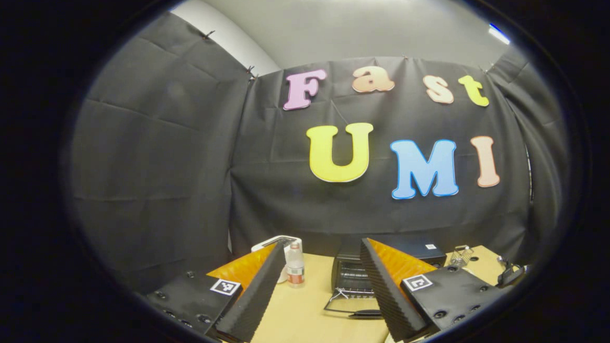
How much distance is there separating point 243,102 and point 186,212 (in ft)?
3.098

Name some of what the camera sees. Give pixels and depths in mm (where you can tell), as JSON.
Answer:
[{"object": "white appliance", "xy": [263, 244]}, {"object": "oven", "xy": [356, 275], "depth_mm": 466}, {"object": "small bottle", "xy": [295, 270], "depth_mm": 498}]

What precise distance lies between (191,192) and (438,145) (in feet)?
4.274

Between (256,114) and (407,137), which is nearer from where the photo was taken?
(407,137)

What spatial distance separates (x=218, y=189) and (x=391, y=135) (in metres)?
1.016

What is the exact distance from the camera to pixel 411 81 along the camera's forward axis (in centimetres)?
70.8

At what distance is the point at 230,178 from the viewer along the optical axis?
1018 mm

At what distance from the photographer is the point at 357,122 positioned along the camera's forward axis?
81.1cm

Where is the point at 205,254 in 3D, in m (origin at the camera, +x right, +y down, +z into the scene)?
(-0.575, 0.533, 0.720)

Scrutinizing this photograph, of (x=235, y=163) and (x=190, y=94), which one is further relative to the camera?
(x=235, y=163)

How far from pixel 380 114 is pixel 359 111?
0.388 feet

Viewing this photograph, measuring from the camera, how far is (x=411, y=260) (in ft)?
0.278

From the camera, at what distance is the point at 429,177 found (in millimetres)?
645

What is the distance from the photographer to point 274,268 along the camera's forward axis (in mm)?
109

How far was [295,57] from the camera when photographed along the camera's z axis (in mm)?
1976

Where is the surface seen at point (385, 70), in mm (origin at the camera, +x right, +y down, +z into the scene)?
(491, -724, 778)

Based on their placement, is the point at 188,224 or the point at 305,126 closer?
the point at 188,224

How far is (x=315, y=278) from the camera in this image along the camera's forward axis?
573mm
